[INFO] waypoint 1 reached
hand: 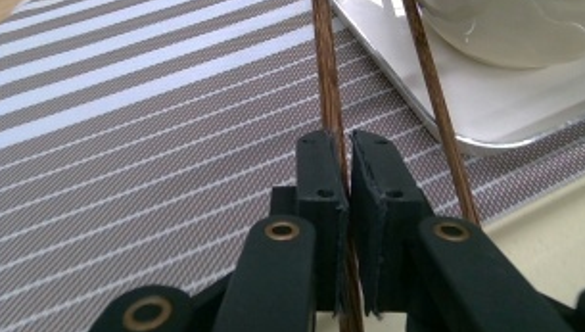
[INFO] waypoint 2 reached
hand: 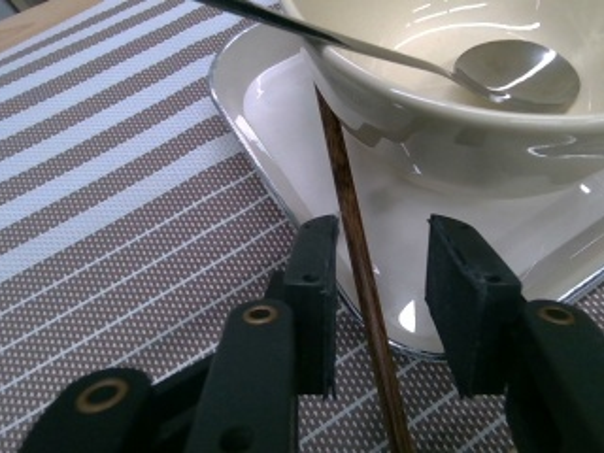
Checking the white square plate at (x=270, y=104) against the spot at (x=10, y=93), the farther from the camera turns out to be the spot at (x=10, y=93).
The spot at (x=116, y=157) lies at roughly 17 centimeters from the camera.
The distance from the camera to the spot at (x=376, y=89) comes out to 8 centimeters.
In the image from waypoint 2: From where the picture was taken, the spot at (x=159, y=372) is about 13 centimeters away.
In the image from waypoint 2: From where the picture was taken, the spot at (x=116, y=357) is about 14 centimeters away.
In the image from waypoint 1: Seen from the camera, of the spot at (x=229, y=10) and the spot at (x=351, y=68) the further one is the spot at (x=229, y=10).
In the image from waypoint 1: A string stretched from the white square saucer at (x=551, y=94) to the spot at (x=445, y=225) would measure 16 centimeters.
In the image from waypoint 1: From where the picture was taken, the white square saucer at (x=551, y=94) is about 19 centimeters away.
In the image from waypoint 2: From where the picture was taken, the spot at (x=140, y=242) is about 15 centimeters away.
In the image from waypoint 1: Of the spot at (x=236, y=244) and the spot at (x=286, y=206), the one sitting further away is the spot at (x=236, y=244).
